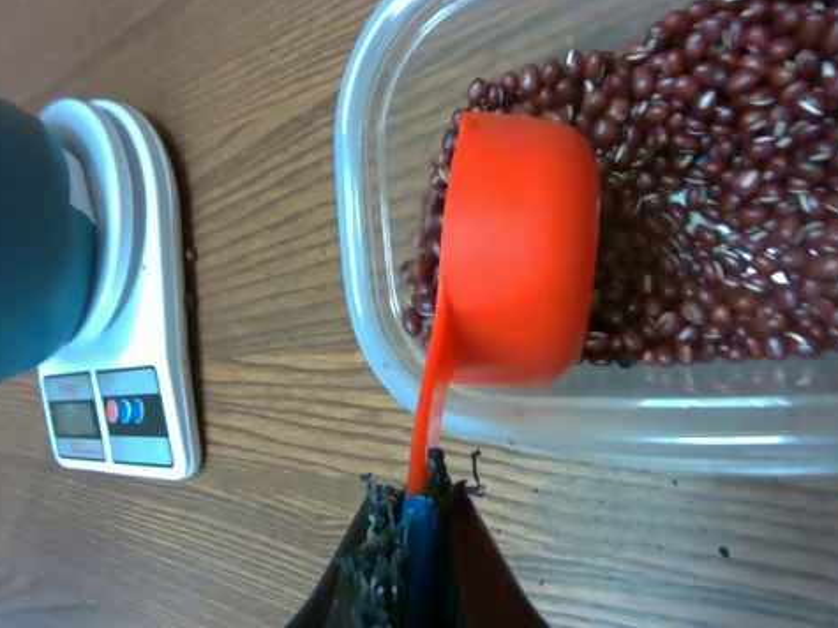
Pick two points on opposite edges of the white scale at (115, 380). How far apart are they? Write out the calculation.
Physical size ≈ 21.0 cm
Edges: (92, 100), (125, 473)
Apparent size = √((125 - 92)² + (473 - 100)²) = 374 px
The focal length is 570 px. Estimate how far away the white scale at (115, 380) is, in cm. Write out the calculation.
Depth = focal length × physical size / apparent size = 570 × 21.0 / 374 = 32.0 cm
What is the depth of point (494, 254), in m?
0.110
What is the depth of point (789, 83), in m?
0.129
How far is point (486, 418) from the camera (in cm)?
12.5
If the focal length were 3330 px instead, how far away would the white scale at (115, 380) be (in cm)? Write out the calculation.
Depth = focal length × physical size / apparent size = 3330 × 21.0 / 374 = 187.0 cm
